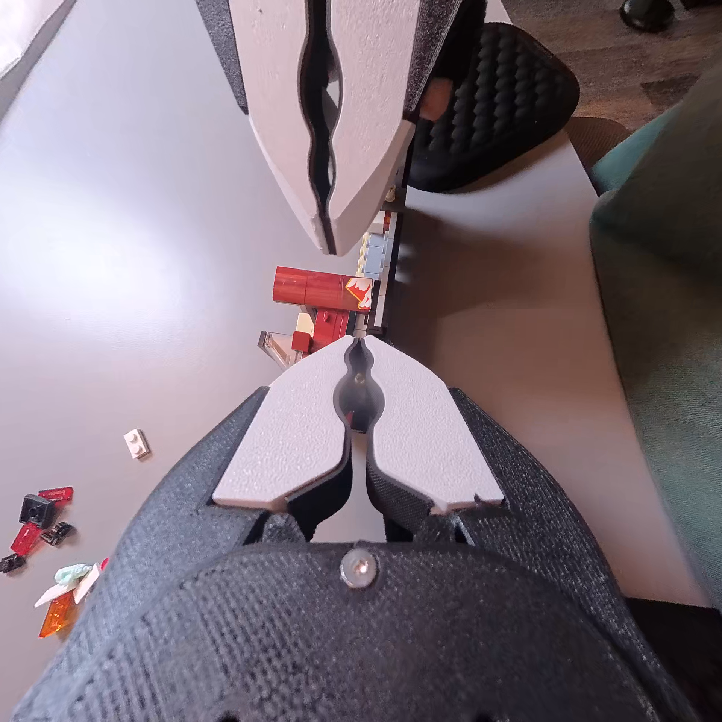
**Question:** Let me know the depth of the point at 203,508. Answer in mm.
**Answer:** Somewhere near 62mm.

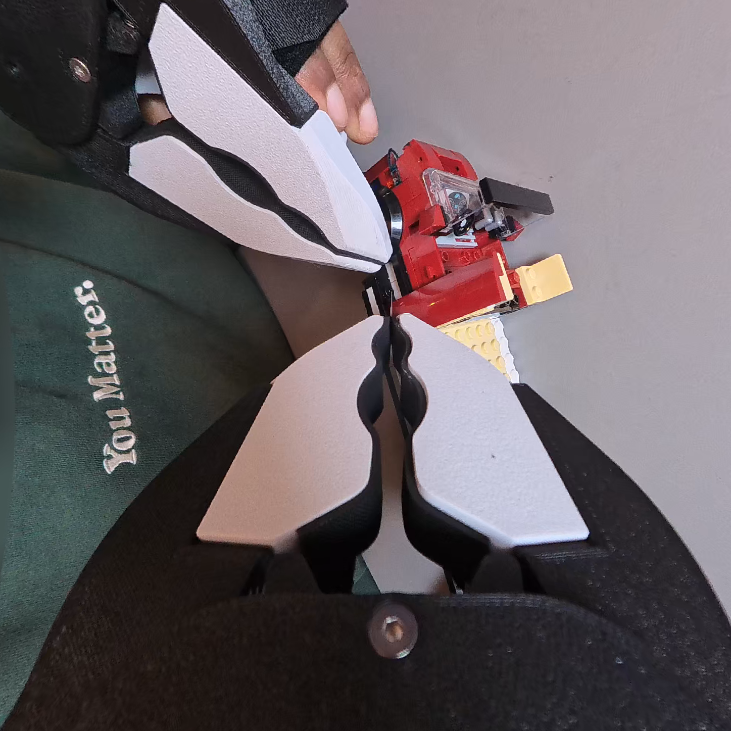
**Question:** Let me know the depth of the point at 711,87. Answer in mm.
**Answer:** Somewhere near 118mm.

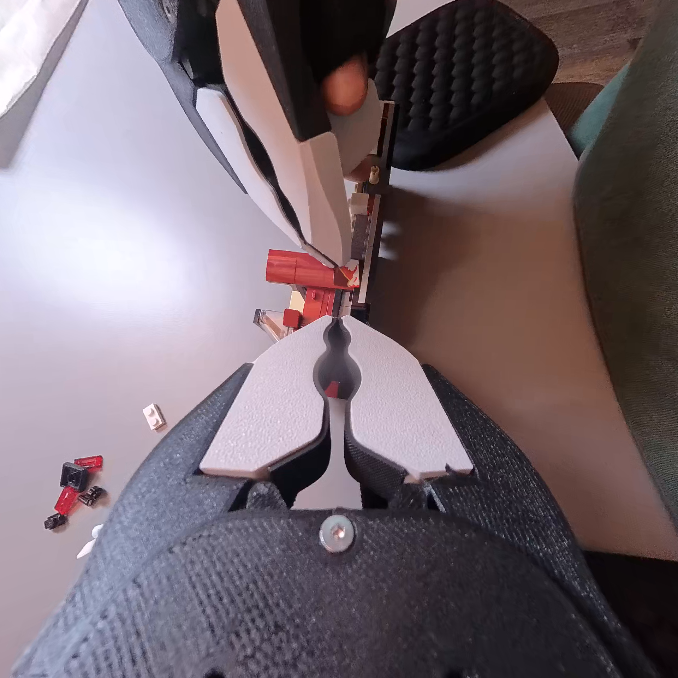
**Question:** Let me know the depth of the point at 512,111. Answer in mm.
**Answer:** Somewhere near 238mm.

